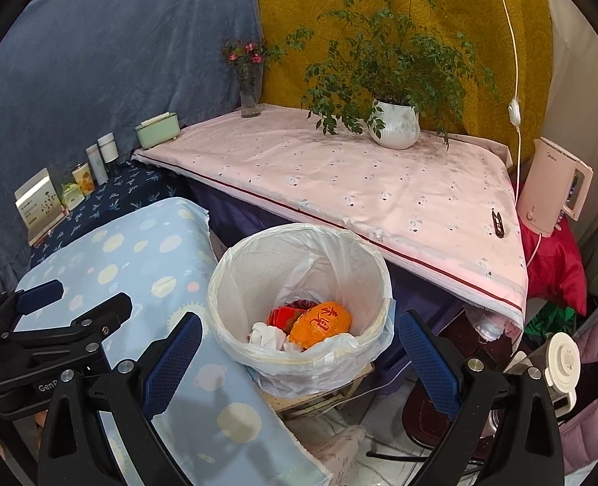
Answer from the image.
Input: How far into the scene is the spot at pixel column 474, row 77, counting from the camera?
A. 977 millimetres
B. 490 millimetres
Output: B.
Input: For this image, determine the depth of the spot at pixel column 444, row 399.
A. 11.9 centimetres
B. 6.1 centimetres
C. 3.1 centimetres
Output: B.
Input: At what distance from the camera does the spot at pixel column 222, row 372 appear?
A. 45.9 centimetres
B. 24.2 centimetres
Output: B.
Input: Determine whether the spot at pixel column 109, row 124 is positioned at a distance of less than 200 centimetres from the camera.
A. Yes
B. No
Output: A.
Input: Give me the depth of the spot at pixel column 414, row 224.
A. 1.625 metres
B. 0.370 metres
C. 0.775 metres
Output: B.
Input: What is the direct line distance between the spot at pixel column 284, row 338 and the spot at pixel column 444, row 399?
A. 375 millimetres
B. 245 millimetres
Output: A.
